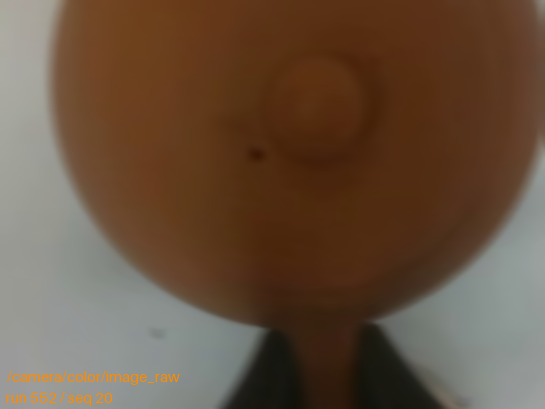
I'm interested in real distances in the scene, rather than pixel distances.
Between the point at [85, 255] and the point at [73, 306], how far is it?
0.8 inches

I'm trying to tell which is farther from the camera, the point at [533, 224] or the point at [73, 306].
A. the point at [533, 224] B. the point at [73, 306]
A. the point at [533, 224]

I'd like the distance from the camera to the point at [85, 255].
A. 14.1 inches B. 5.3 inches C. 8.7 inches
C. 8.7 inches

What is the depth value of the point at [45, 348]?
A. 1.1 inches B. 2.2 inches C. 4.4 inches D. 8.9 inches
D. 8.9 inches

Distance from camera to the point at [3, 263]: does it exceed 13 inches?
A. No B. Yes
A. No

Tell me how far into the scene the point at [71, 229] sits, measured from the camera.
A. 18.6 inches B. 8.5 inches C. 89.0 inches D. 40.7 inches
B. 8.5 inches

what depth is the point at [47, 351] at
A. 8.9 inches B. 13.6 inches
A. 8.9 inches

